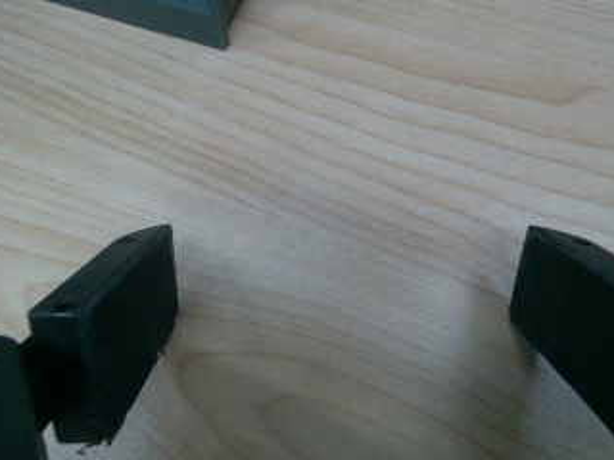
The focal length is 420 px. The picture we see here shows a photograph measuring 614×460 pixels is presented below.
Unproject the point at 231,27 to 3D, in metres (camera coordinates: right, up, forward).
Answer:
(-0.027, 0.073, 0.149)

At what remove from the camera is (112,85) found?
0.448 ft

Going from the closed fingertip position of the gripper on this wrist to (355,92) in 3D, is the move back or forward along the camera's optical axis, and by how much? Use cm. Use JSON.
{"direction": "forward", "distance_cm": 2.2}

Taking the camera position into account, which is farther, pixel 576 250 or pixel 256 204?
pixel 256 204

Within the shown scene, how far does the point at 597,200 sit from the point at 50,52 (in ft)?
0.59

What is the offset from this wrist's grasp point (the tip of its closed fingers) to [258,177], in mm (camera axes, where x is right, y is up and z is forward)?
(-22, 22, 7)

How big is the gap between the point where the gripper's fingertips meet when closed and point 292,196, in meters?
0.02

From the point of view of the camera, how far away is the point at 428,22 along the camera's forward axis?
0.15 m

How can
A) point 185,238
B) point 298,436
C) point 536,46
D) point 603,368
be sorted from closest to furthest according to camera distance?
point 603,368
point 298,436
point 185,238
point 536,46

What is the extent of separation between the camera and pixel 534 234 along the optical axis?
0.264ft

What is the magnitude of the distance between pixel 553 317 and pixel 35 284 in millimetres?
118

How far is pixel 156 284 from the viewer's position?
79mm

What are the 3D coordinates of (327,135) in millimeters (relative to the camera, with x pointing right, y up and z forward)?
(6, 29, 126)

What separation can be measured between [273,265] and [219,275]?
0.01m

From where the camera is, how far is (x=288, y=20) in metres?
0.15

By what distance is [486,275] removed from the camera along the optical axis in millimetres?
106

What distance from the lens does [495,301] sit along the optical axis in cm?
10.3

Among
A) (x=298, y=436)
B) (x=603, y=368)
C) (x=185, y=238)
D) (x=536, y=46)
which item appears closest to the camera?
(x=603, y=368)

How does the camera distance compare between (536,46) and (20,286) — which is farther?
(536,46)

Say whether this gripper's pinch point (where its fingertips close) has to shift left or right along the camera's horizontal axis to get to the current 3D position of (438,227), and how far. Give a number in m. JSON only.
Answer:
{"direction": "right", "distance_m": 0.028}

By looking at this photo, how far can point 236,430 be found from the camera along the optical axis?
90 millimetres

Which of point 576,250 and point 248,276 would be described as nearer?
point 576,250

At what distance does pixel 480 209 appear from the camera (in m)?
0.11

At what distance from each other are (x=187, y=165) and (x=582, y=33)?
0.14m

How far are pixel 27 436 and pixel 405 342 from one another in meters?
0.08

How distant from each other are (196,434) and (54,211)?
0.07 meters

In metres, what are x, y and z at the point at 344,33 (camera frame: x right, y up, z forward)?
(0.013, 0.070, 0.147)
